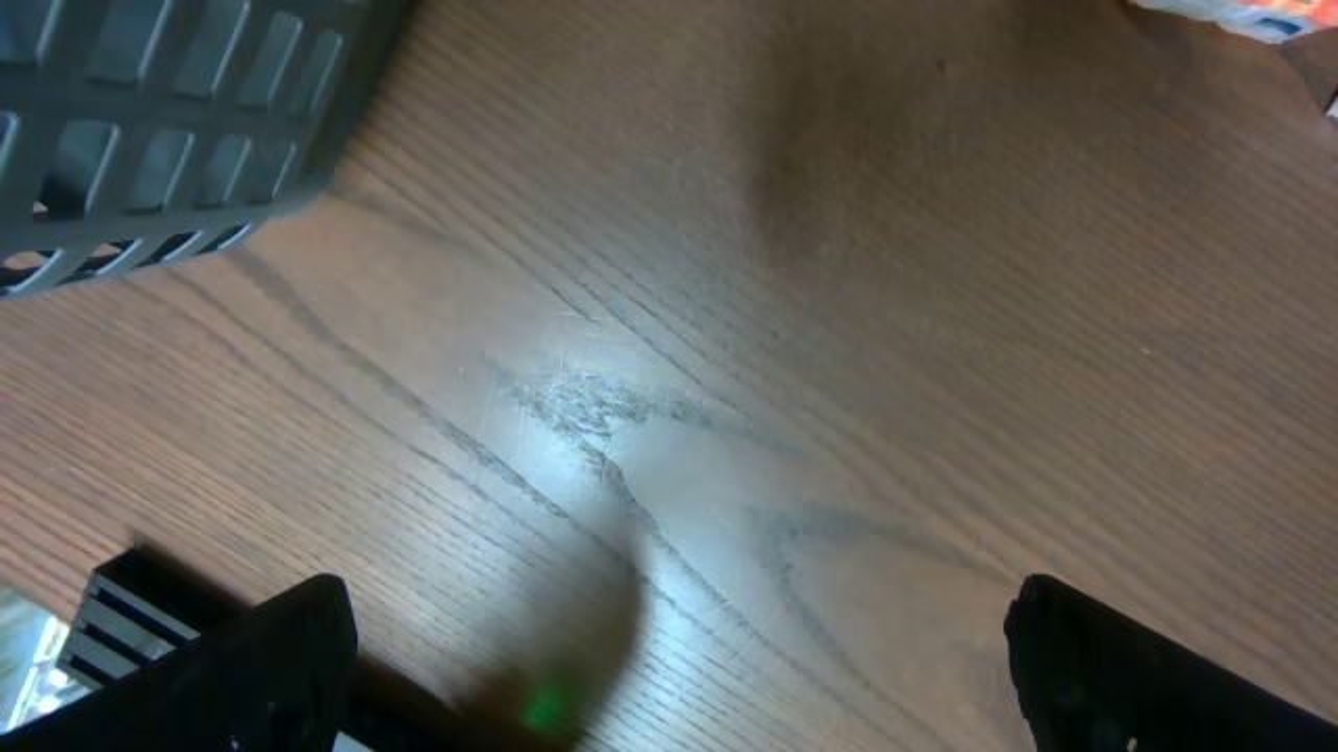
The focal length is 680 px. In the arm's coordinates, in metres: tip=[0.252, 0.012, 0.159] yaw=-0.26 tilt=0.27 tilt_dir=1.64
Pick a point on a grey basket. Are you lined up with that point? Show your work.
Grey basket: at (182, 103)
Going straight down, the gripper lands at: (712, 379)
Offset right in the image ~ -0.123 m
Offset up in the image ~ 0.083 m
Image right, in the arm's axes = (cos(yaw), sin(yaw)) = (cos(-0.26), sin(-0.26)) = (0.966, -0.257)
Image up, in the arm's axes = (-sin(yaw), cos(yaw)) = (0.257, 0.966)
Move = offset right * image right + offset up * image up = -0.123 * (0.966, -0.257) + 0.083 * (0.257, 0.966) = (-0.097, 0.112) m
Target = tip + move = (0.252, 0.012) + (-0.097, 0.112) = (0.155, 0.124) m
Length of the move = sqrt((-0.097)**2 + 0.112**2) = 0.148 m
Lined up (within 0.02 m)? 0.148 >= 0.02, so no
